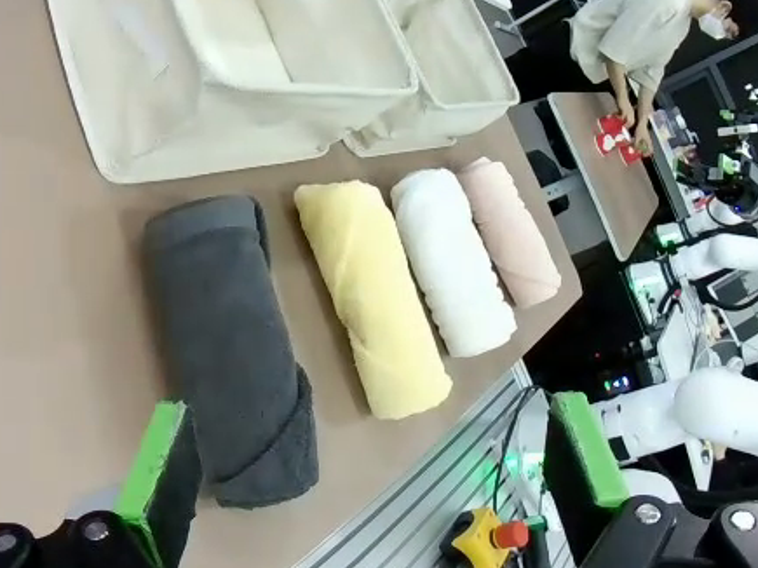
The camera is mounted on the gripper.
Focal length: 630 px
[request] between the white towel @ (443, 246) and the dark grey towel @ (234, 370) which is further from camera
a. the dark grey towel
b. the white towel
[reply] b. the white towel
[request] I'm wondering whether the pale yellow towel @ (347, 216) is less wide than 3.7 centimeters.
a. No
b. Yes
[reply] a. No
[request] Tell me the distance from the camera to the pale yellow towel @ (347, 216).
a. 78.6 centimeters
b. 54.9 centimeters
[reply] b. 54.9 centimeters
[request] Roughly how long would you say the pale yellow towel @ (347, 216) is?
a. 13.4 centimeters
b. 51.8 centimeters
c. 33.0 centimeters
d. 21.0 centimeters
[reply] d. 21.0 centimeters
